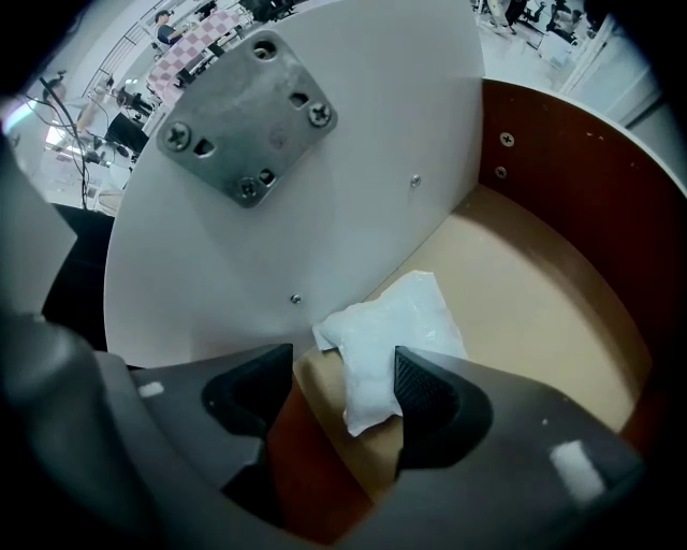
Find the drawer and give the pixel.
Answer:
(537, 301)

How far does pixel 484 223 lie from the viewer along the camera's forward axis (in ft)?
0.376

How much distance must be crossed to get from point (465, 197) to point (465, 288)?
9.6cm

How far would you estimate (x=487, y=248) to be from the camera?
0.107m

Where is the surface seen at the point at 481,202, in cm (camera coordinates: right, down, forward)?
(13.4, -6.5, 12.3)

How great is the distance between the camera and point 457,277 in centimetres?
11.2

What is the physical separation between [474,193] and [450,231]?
0.186 ft

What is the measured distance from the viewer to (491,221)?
0.112m

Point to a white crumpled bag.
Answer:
(392, 333)

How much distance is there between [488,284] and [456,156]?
0.099 meters

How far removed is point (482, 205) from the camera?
4.77 inches

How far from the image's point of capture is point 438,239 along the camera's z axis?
13.2 centimetres

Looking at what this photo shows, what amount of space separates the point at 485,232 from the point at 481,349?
0.096 m

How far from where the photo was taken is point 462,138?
83 millimetres

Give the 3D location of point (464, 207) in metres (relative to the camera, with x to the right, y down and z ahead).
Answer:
(0.117, -0.059, 0.130)

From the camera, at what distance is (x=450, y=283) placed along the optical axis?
0.374 feet
